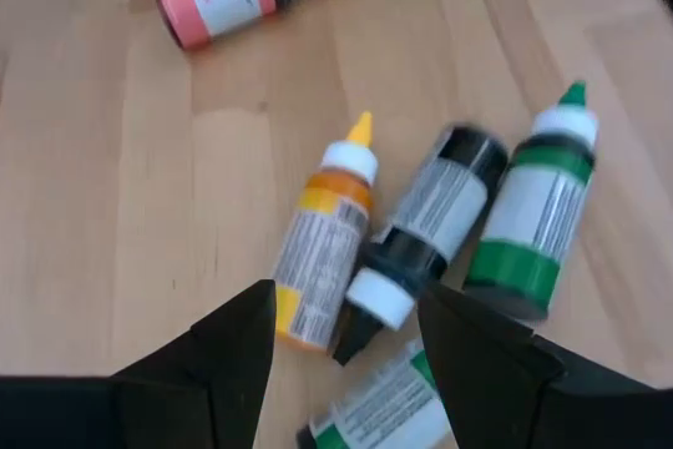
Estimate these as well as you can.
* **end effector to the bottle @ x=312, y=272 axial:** 6 cm
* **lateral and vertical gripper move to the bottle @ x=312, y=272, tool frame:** 1 cm to the left / 2 cm down
